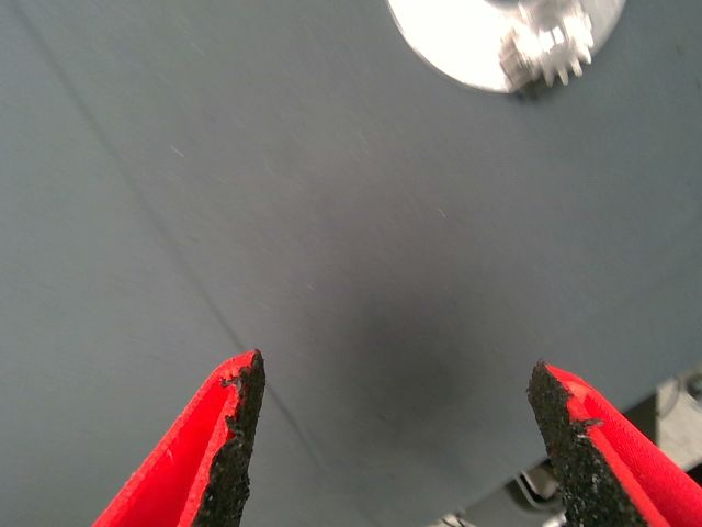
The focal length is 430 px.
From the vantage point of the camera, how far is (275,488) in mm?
251

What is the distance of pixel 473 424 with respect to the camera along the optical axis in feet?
0.838

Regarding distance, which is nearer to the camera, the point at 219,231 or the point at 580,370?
the point at 219,231

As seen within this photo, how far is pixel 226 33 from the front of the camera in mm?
221

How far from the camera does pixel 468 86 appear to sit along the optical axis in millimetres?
232

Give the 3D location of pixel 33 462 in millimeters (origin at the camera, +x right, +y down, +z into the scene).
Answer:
(-185, 111, 240)

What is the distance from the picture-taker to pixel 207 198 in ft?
0.755

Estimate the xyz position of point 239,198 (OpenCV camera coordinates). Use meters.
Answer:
(-0.064, -0.038, 0.231)

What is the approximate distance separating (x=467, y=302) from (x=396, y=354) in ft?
0.167

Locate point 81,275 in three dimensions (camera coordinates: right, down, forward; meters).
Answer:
(-0.151, 0.004, 0.230)

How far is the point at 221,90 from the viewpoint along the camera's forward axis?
0.736ft

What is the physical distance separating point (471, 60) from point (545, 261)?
12.0 cm

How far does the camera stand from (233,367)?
0.284ft

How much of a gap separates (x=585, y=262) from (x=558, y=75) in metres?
0.108

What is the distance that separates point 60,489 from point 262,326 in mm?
150

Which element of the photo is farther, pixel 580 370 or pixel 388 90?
pixel 580 370

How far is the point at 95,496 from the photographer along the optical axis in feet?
0.799

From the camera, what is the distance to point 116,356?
0.775 feet

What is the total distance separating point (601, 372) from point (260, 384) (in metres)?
0.242

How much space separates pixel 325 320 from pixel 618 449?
18.2cm
